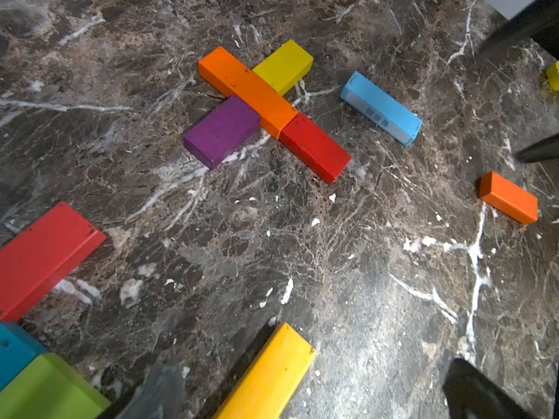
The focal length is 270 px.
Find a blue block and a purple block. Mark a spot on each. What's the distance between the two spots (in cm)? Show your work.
Blue block: at (364, 95), depth ≈ 27.2 cm
Purple block: at (227, 127), depth ≈ 21.7 cm
Offset across the image ≈ 13.0 cm
Depth offset = 27.2 - 21.7 = 5.5 cm
Total distance = sqrt(offset across the image^2 + depth offset^2) = sqrt(13.0^2 + 5.5^2) = 14.1 cm
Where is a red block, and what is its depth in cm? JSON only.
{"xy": [15, 278], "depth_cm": 14.8}
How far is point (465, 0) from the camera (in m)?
0.428
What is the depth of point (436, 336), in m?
0.225
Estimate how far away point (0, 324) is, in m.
0.140
